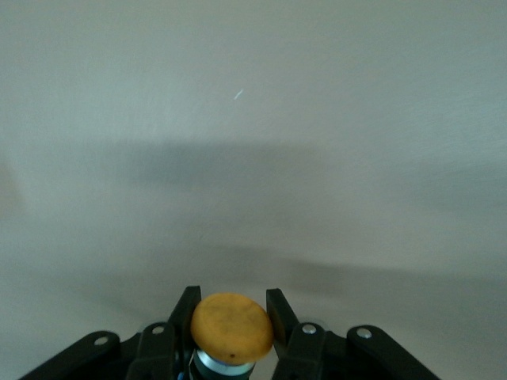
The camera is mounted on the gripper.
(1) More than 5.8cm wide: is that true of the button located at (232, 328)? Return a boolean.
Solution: false
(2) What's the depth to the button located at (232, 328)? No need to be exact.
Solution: 13cm
